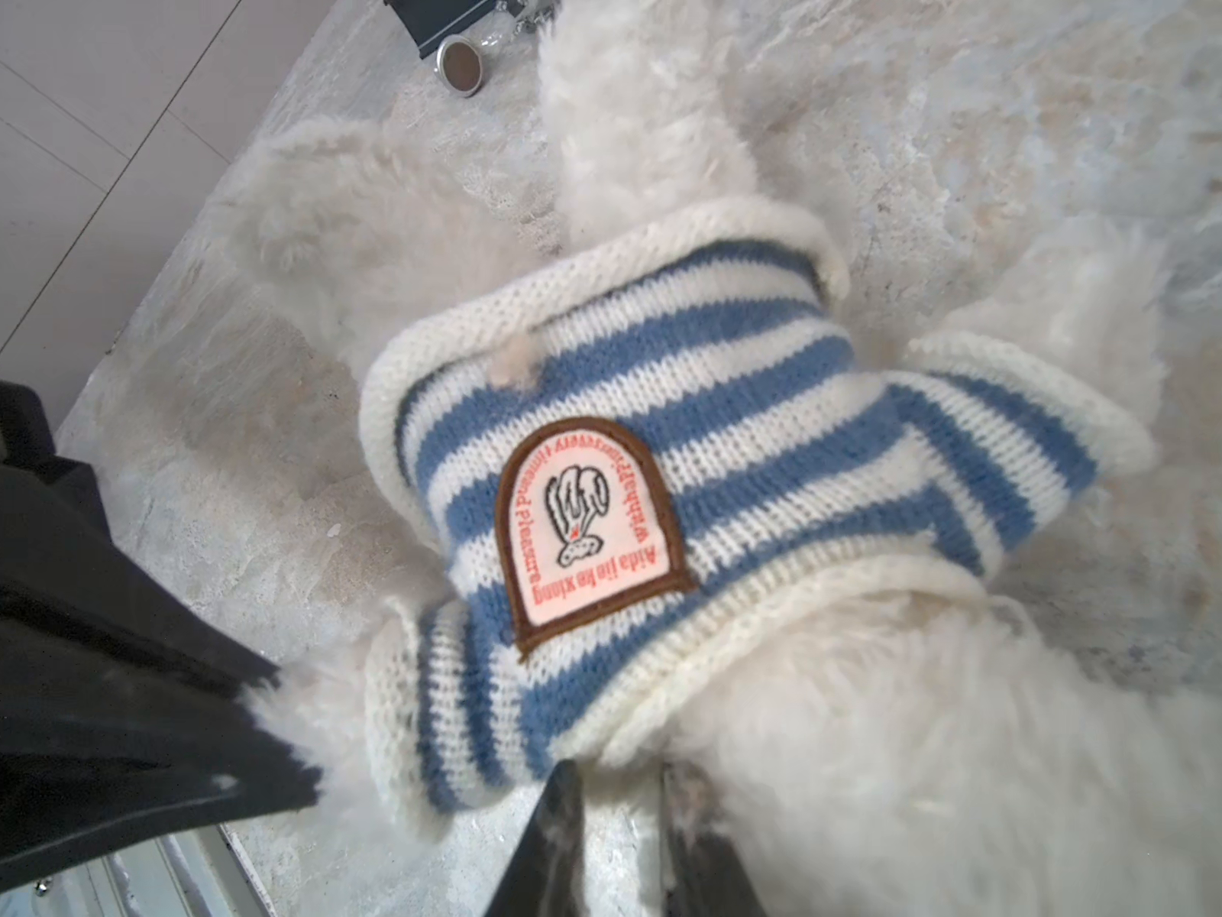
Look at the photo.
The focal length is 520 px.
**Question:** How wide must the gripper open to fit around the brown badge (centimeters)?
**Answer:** 3.2 cm.

